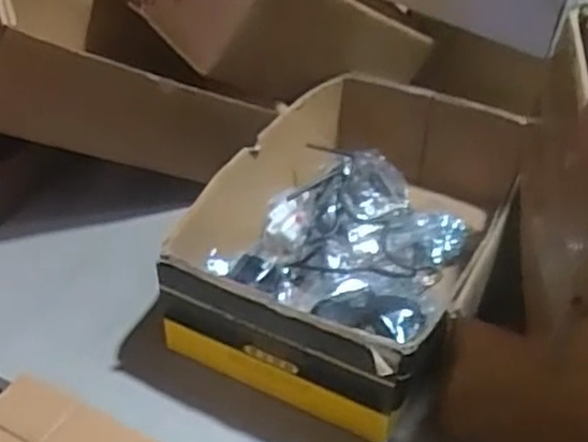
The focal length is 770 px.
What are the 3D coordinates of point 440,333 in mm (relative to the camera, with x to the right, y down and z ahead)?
(106, 81, 554)

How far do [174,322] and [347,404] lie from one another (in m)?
0.161

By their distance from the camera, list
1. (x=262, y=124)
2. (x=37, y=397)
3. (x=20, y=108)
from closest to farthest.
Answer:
(x=37, y=397)
(x=20, y=108)
(x=262, y=124)

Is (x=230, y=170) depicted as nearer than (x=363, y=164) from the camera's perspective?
Yes

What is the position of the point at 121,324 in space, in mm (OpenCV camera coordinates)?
(-151, 91, 673)

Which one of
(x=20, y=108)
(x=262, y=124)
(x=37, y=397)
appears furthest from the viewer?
(x=262, y=124)

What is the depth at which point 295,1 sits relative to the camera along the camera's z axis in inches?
28.50

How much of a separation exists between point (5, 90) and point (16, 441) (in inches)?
11.75

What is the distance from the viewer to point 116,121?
719 millimetres

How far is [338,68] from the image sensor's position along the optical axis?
80.9cm

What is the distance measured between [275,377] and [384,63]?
37.6cm

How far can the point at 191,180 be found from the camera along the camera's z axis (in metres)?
0.782

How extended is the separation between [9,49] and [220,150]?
217mm

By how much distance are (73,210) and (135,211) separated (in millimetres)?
63

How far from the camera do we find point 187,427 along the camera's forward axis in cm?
60.3

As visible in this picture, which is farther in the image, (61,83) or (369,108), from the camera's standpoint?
(369,108)

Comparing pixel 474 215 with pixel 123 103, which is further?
pixel 474 215

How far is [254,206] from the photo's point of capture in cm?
75.1

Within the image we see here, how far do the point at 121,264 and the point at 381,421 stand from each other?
0.996 feet

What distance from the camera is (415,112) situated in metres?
0.800

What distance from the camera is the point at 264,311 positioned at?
0.567 m

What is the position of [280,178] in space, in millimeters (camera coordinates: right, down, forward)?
(-14, -43, 786)

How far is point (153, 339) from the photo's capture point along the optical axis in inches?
25.69
